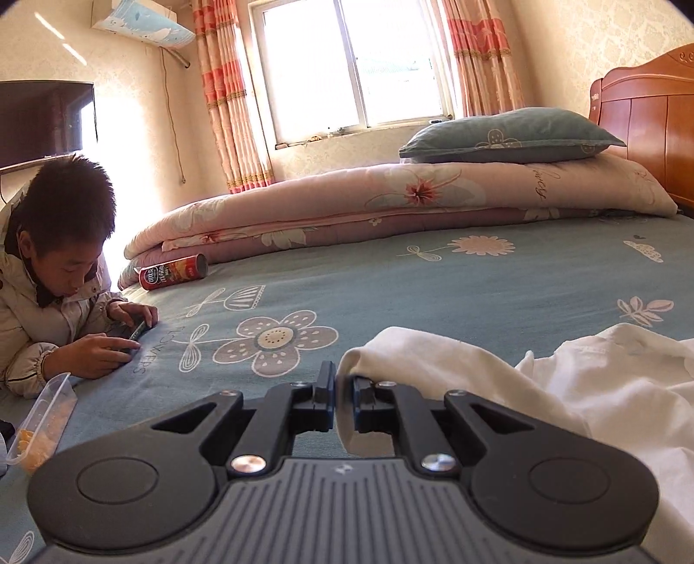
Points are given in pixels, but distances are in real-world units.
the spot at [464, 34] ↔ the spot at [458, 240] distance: 207.5 cm
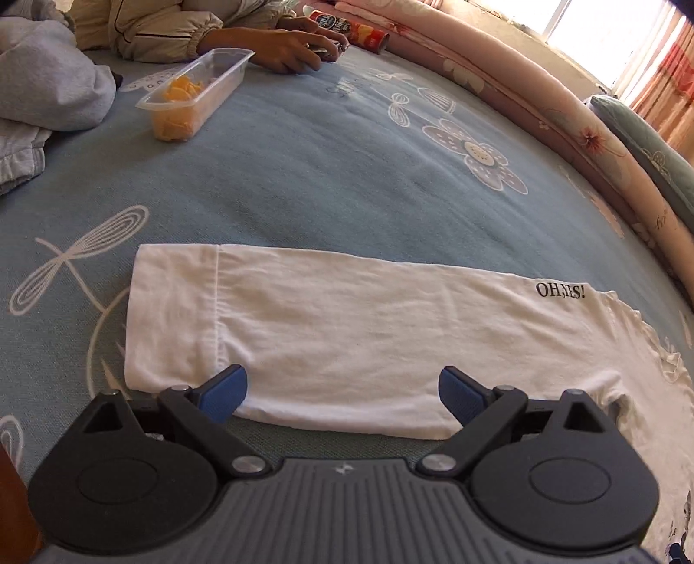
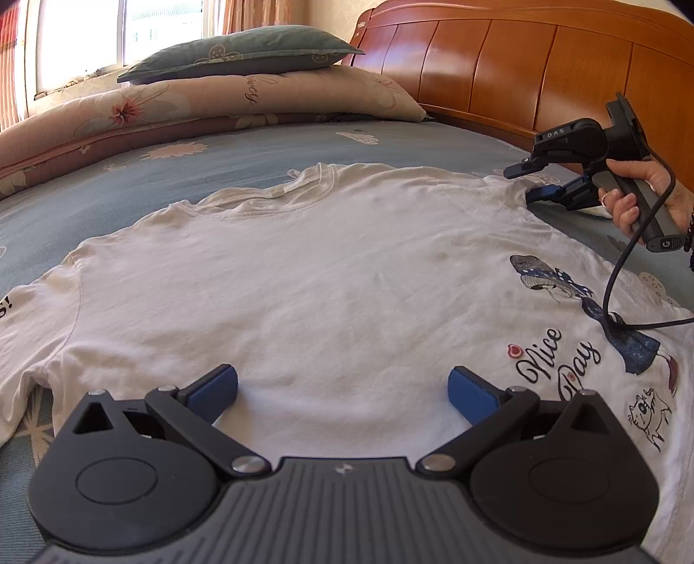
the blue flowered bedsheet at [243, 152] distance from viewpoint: 50.7 cm
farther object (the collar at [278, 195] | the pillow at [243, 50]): the pillow
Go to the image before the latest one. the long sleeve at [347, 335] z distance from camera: 18.4 cm
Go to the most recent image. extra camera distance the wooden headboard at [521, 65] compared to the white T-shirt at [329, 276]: 47.4 cm
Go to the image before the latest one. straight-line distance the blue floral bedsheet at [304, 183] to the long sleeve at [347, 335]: 13.6 cm
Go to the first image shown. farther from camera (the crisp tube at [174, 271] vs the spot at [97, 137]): the spot at [97, 137]
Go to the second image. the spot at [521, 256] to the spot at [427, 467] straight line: 29.8 cm
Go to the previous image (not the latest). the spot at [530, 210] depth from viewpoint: 37.4 cm
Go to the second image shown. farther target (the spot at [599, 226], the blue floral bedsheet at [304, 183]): the spot at [599, 226]
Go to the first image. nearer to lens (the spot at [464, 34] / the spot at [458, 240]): the spot at [458, 240]
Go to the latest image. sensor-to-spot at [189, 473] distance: 5.1 cm
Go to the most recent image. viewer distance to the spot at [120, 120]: 55.7 cm
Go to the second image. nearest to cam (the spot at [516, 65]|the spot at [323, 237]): the spot at [323, 237]
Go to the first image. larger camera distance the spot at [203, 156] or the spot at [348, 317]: the spot at [203, 156]
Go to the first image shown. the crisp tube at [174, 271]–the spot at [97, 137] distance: 125.8 cm
